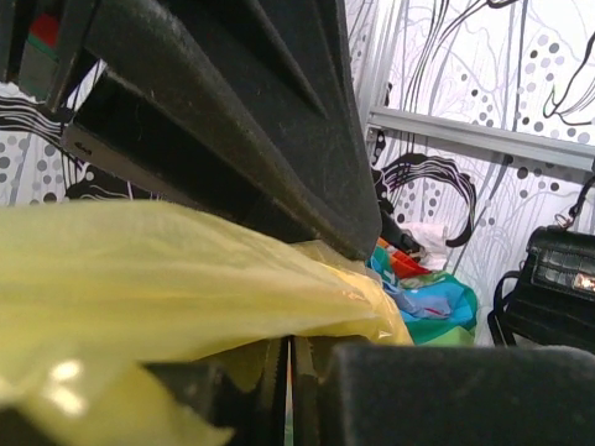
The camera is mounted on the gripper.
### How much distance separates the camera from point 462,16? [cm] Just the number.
68.9

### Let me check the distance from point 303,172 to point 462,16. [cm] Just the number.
68.7

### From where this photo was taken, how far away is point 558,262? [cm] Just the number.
54.6

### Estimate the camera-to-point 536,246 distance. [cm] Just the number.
56.6

